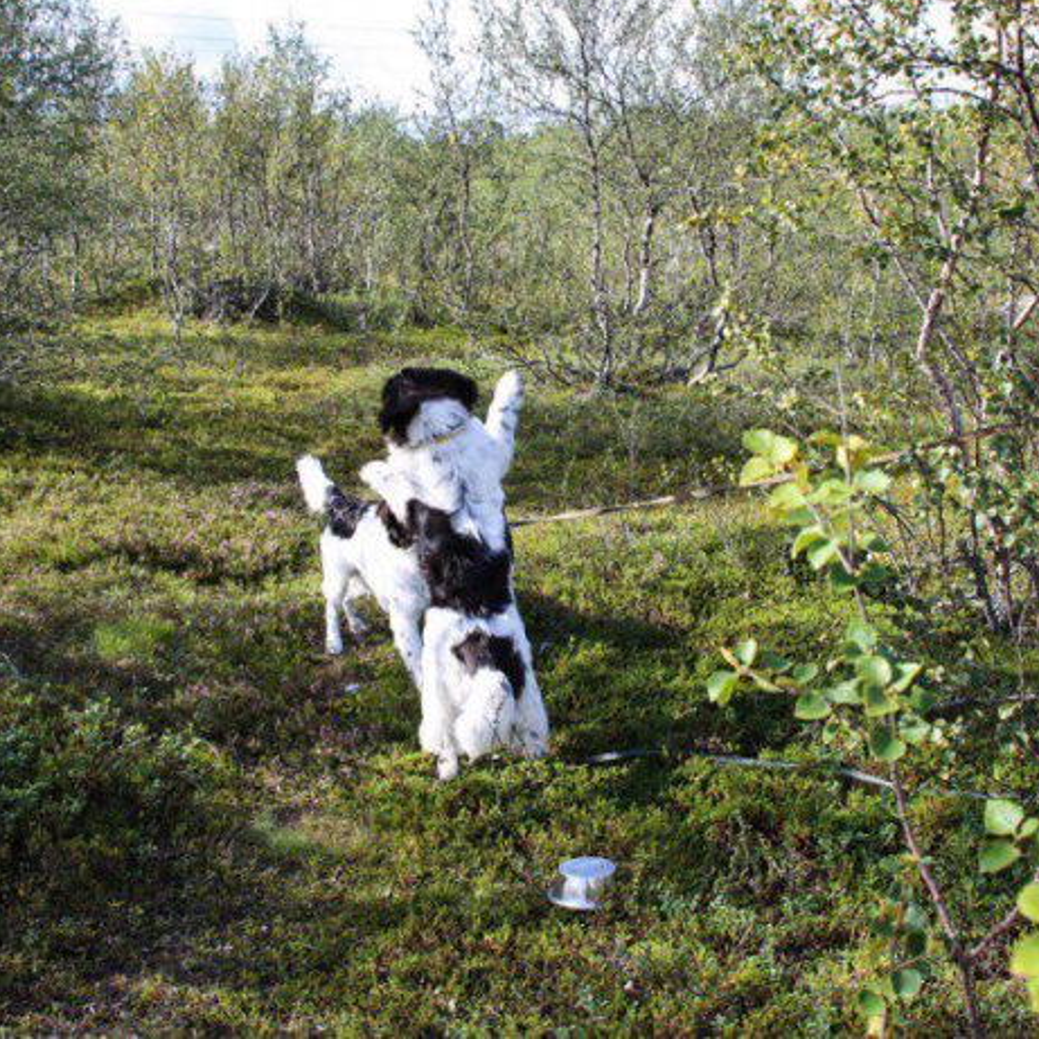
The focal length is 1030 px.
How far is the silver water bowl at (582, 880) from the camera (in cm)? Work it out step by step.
Edges: (551, 884), (610, 883)
Physical size: about 28.9 cm
Size in pixels = sqrt((610 - 551)^2 + (884 - 883)^2) = 59 px
Distance from the camera = focal length * physical size / size in pixels = 1030 * 28.9 / 59 = 504.5 cm
